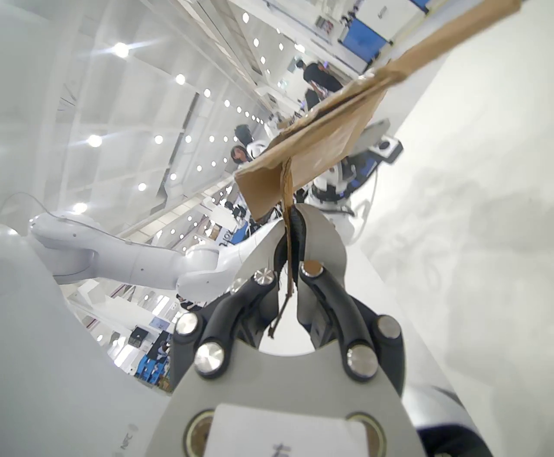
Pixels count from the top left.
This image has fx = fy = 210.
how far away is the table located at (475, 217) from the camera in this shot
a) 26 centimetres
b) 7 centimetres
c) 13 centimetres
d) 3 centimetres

a)

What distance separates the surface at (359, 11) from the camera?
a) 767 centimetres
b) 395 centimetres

b)

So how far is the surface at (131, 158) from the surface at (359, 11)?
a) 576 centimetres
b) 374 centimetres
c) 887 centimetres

a)

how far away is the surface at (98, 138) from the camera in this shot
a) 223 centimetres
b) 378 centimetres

b)

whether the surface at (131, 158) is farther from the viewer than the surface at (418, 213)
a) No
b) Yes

b)

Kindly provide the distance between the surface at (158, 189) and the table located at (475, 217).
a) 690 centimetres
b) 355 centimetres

a)

